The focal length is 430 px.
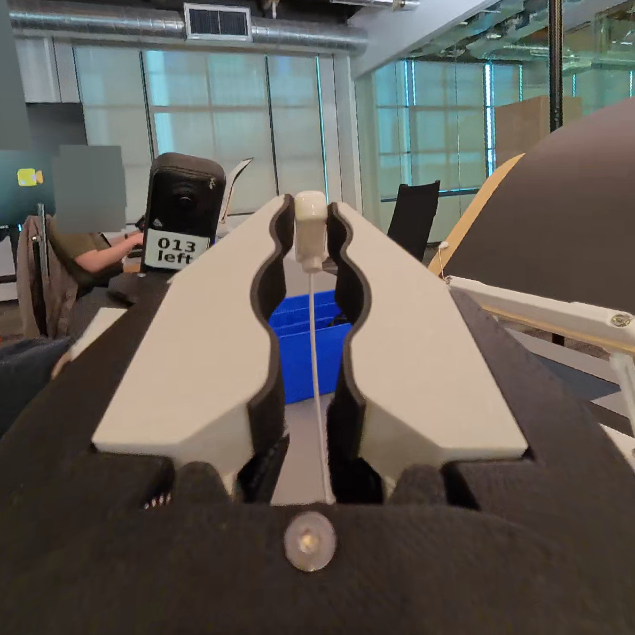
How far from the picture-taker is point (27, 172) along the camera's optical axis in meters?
3.246

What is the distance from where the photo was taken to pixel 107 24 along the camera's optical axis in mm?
3719

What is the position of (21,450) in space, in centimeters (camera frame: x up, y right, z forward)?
(-1.8, -4.3, 6.6)

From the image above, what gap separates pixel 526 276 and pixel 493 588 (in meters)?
0.433

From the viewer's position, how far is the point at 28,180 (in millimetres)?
3263

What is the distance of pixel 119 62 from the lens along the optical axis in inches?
174.93

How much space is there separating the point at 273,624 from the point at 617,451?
2.11 inches

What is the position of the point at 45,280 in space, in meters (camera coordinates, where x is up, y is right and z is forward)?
(0.185, -1.215, 1.878)

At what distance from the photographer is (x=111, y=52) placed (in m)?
4.378

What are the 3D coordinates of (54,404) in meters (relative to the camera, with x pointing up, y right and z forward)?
(-0.013, -0.042, 0.071)

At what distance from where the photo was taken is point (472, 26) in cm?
423.3

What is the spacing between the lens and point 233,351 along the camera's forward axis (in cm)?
8.0

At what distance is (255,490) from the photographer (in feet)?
0.571

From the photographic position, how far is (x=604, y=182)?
0.433m

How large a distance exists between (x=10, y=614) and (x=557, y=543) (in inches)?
2.43
